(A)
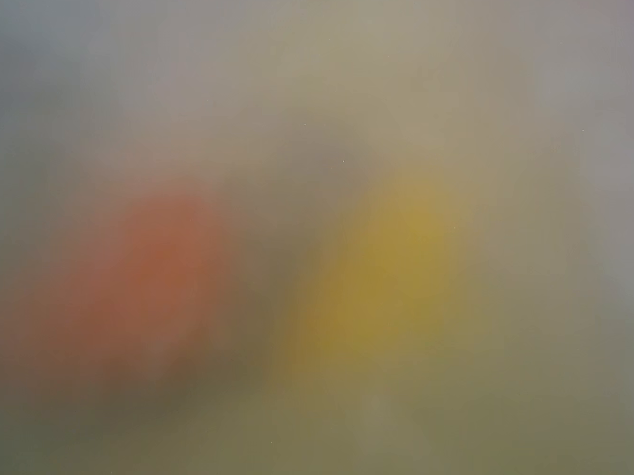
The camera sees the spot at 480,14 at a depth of 10 in.
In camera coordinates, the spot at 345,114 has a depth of 7 in.
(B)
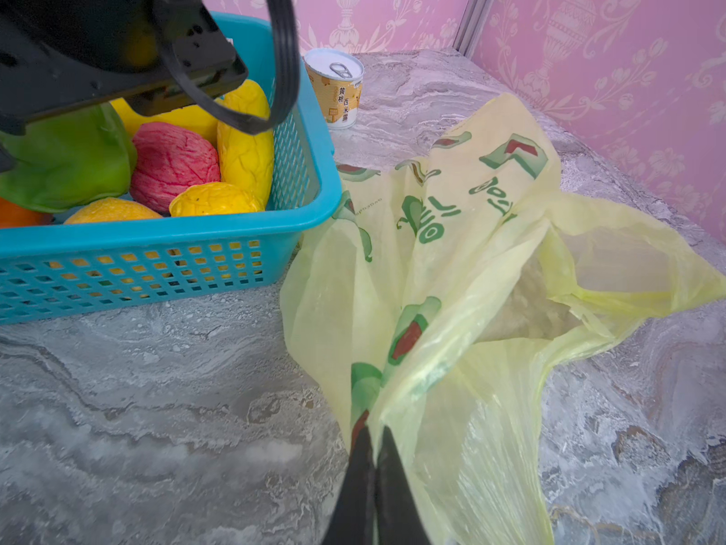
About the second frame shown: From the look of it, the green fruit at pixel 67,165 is 7 in from the camera.
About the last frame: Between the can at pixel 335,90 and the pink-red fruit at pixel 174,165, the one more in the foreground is the pink-red fruit.
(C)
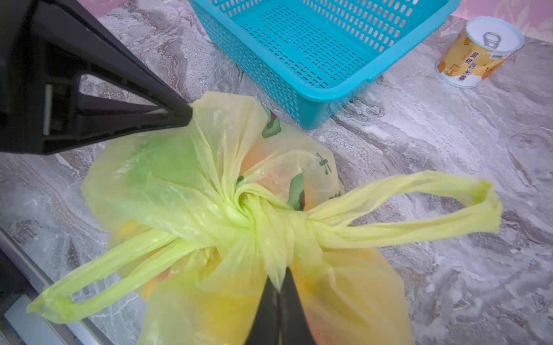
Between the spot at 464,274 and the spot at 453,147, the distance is 6 in.
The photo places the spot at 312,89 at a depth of 7 in.
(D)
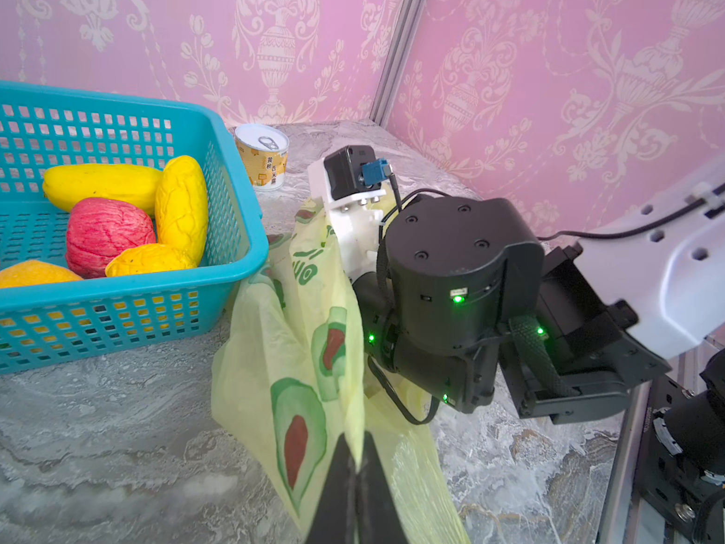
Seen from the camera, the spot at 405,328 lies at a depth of 7 in.
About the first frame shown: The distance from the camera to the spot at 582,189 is 7 in.
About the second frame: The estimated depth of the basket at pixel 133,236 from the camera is 6 in.
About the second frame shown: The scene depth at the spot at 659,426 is 10 in.
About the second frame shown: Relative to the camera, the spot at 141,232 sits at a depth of 6 in.
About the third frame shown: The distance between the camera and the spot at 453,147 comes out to 11 in.
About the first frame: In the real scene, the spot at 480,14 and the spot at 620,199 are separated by 6 in, point to point.
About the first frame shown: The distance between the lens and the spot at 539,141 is 8 in.
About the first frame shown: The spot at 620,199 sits 8 in from the camera.
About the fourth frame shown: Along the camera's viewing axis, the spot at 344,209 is 9 in out.
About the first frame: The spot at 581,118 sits 8 in from the camera.
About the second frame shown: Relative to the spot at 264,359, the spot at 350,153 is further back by 6 in.
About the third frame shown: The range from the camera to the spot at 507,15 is 15 in.
